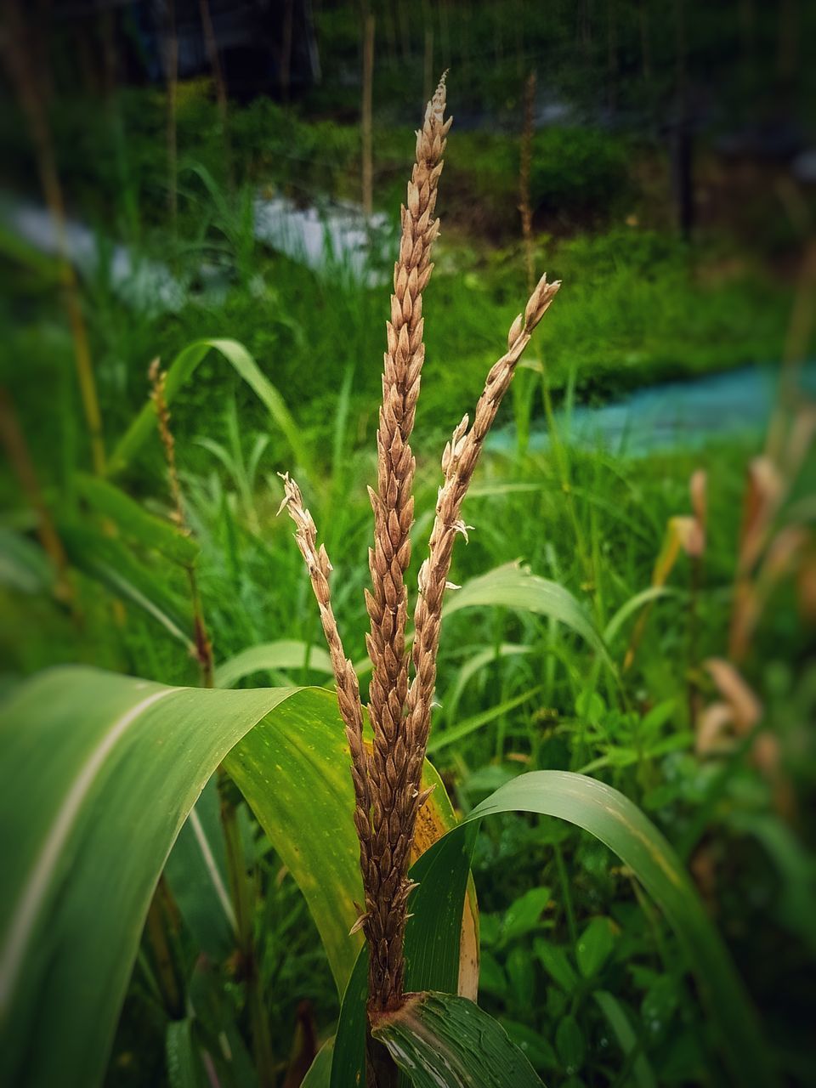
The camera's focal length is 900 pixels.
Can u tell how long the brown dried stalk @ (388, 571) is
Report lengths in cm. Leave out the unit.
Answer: 27.2
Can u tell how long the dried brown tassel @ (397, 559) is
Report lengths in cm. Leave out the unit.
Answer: 26.8
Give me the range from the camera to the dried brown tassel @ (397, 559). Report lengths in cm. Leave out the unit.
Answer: 25.6
